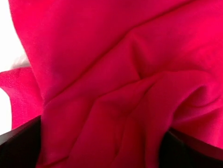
The pink shirt located at 133,75 lies to the gripper's right.
